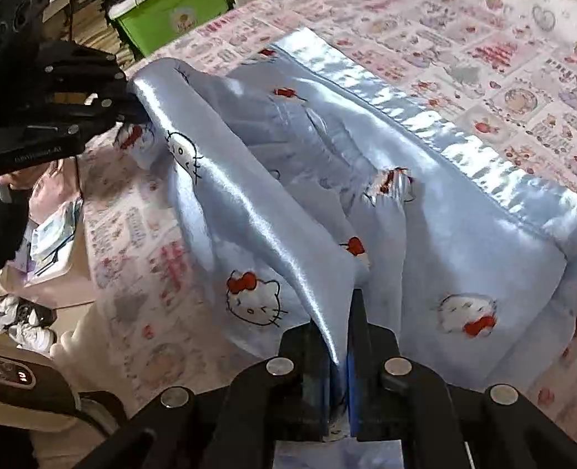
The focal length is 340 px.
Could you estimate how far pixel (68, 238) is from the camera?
Around 899 mm
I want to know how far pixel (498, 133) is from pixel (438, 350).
Around 164 mm
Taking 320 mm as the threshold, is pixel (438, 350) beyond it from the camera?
Nope
